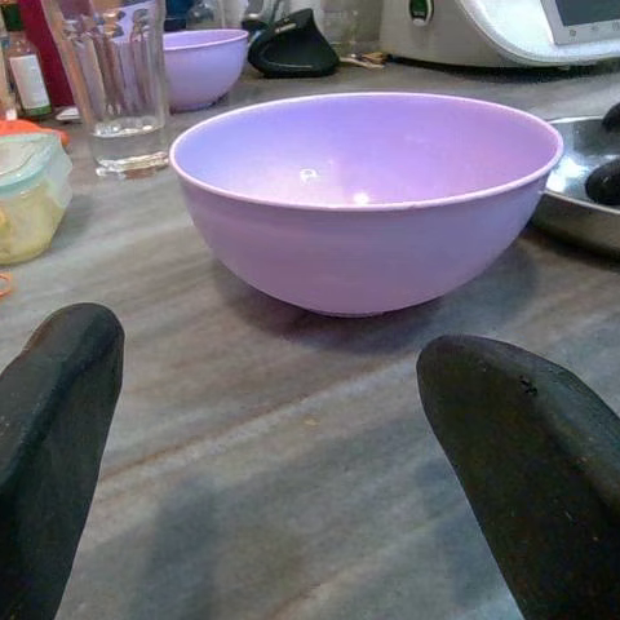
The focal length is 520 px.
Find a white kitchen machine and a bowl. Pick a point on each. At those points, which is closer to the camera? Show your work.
White kitchen machine: pixel (468, 32), depth: about 52.2 cm
Bowl: pixel (380, 190), depth: about 25.6 cm
Depths: 25.6 < 52.2
Closer: bowl
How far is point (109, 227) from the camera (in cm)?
31.1
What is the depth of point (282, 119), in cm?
25.3
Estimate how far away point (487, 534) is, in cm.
8.2
